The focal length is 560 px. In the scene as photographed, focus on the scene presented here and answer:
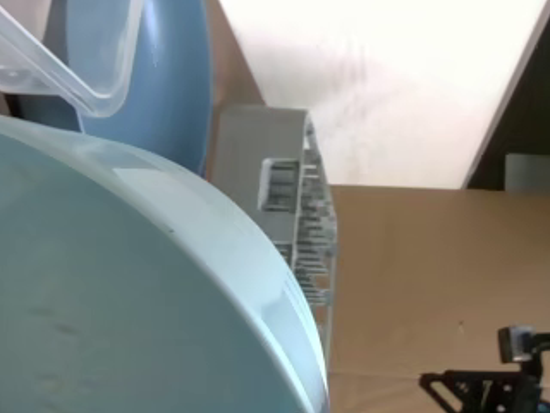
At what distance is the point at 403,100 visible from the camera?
841 millimetres

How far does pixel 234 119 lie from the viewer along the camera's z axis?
65.5 centimetres

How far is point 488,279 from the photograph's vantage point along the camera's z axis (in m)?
1.133

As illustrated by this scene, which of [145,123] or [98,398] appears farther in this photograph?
[145,123]

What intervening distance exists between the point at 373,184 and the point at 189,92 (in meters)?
0.840

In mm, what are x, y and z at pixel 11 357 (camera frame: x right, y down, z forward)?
(-56, 32, 121)

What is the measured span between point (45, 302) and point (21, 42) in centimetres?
8.2

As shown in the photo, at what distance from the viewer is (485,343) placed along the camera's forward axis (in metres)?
1.101

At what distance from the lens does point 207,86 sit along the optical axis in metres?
0.451

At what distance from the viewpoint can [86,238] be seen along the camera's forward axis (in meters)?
0.110

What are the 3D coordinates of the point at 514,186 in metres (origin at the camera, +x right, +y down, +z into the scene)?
(0.538, -0.045, 1.217)

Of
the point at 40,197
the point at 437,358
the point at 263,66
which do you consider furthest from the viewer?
the point at 437,358

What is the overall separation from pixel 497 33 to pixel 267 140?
301 millimetres

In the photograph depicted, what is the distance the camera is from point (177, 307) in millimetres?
113

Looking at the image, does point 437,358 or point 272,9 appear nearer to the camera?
point 272,9

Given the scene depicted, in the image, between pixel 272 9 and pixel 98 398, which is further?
pixel 272 9

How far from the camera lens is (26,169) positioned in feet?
0.340

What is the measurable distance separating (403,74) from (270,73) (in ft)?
0.597

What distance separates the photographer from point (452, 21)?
64.0 centimetres

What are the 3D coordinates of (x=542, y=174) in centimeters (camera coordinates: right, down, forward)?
(60.5, -7.3, 122.4)

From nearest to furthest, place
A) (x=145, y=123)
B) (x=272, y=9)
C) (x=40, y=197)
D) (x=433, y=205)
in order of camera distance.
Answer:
(x=40, y=197), (x=145, y=123), (x=272, y=9), (x=433, y=205)

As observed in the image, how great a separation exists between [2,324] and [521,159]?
1296 mm

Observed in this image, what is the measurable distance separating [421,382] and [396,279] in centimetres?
52.8
